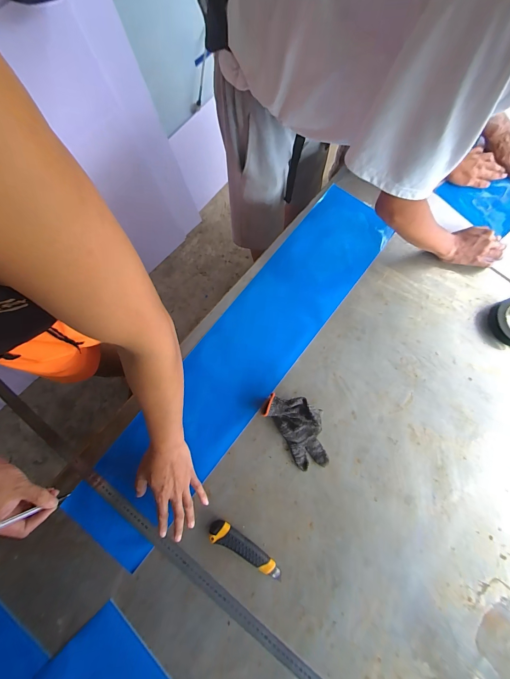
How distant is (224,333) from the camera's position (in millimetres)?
665

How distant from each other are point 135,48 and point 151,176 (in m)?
0.384

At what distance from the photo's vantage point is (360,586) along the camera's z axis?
1.698 ft

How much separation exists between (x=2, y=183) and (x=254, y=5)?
1.951ft

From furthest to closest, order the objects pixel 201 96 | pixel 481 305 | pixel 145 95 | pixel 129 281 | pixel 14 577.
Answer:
pixel 201 96 > pixel 145 95 > pixel 481 305 > pixel 14 577 > pixel 129 281

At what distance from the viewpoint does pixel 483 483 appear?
1.986 ft

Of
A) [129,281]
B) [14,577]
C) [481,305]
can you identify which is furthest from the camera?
[481,305]

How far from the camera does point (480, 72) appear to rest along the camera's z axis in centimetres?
31.8

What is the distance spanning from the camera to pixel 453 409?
0.631 m

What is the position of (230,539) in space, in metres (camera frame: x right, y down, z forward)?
(-0.052, 0.392, 0.523)

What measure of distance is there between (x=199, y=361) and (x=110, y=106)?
0.996 metres

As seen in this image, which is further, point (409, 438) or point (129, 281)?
point (409, 438)

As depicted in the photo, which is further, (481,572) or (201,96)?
(201,96)

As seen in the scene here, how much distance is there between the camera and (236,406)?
0.593 meters

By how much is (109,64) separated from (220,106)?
1.933 ft

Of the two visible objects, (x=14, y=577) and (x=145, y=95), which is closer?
(x=14, y=577)

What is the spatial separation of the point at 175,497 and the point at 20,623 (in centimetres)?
39.4

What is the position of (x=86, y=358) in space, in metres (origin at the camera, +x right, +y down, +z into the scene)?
(-0.468, 0.055, 0.719)

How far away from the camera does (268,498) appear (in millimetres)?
559

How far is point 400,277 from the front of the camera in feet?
2.305

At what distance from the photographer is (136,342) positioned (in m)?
0.304

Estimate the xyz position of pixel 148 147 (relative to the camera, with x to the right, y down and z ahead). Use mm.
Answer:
(-454, -792, 1144)

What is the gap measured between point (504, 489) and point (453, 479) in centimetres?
10.6
